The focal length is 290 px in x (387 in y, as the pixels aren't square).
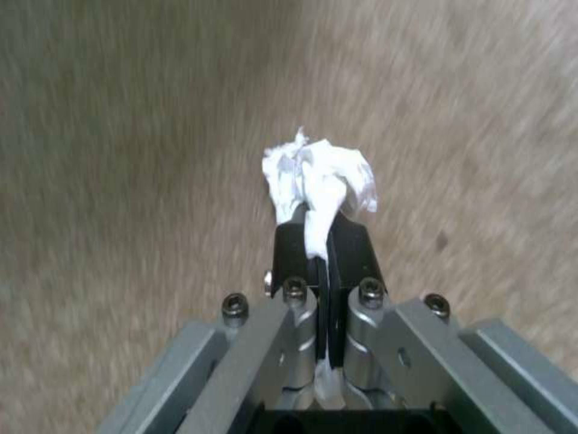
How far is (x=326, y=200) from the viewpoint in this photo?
0.128 m

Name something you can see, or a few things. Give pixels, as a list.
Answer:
- white tissue wad (319, 175)

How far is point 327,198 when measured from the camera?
129 mm
